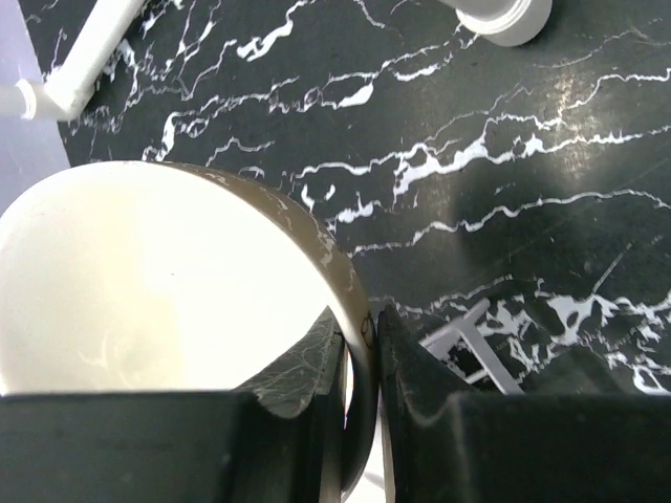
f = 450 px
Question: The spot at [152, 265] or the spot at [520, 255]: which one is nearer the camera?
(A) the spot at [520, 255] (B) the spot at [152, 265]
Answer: B

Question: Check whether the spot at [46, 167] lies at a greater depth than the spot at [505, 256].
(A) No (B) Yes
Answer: B

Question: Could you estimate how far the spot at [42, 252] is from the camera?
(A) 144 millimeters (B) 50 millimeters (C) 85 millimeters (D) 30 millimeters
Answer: A

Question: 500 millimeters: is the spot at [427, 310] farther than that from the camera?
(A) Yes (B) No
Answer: B

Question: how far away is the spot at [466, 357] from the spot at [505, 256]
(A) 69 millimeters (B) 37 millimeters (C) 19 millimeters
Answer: A

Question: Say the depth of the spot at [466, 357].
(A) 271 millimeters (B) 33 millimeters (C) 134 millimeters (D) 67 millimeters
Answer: A

